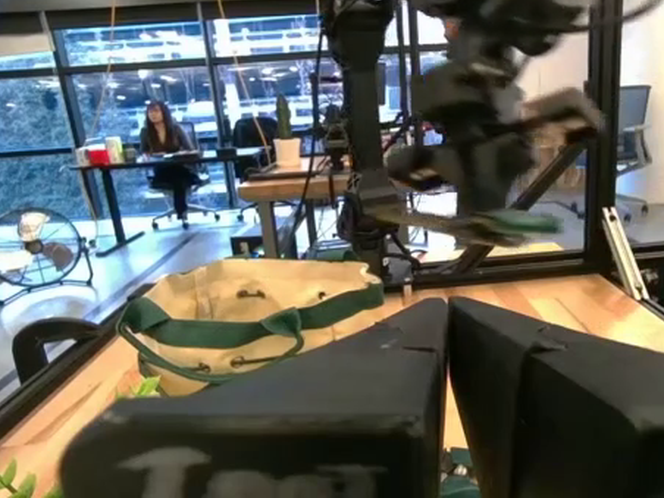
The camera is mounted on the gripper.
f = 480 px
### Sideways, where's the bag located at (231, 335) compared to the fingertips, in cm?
Best guess: 14 cm left.

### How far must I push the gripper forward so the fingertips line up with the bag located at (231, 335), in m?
Approximately 0.20 m.

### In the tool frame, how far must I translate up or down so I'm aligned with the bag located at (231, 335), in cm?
You'd move 13 cm down.

